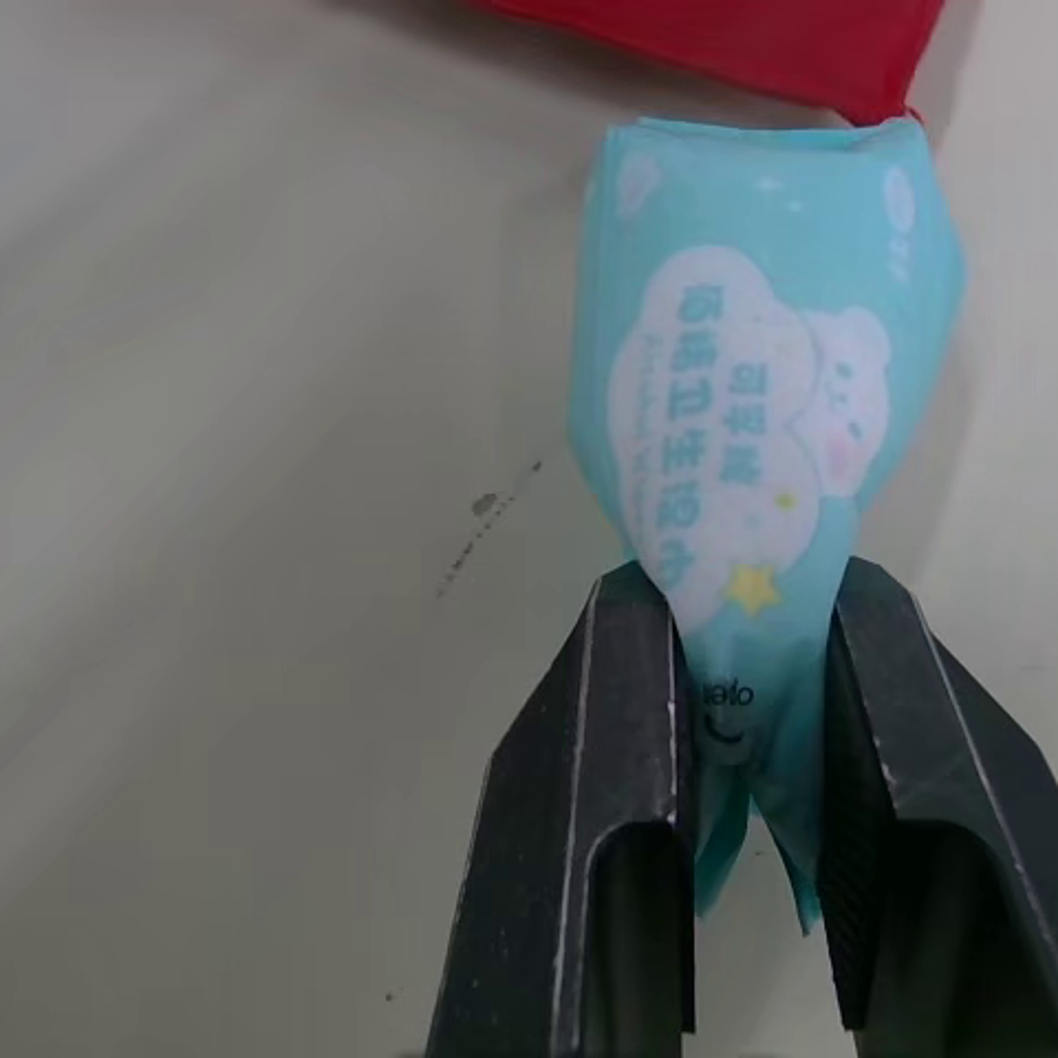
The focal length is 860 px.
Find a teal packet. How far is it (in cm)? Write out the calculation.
Location: (772, 276)
Edge pixels: (717, 894), (784, 130)
Apparent size = √((784 - 717)² + (894 - 130)²) = 767 px
Real size ≈ 7.5 cm
Distance = focal length · real size / apparent size = 860 · 7.5 / 767 = 8.4 cm
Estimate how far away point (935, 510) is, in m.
0.107
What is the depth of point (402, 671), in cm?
9.8
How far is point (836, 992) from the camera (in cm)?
7.0
